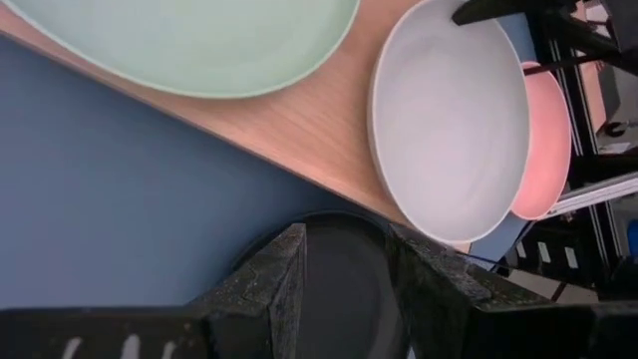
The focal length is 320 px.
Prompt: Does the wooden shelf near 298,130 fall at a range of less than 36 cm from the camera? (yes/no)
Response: yes

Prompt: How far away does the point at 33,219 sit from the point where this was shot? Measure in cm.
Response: 18.2 cm

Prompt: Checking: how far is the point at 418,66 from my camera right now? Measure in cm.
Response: 27.9 cm

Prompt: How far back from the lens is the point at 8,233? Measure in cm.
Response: 17.7 cm

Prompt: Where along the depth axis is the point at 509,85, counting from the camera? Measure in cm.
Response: 30.4 cm

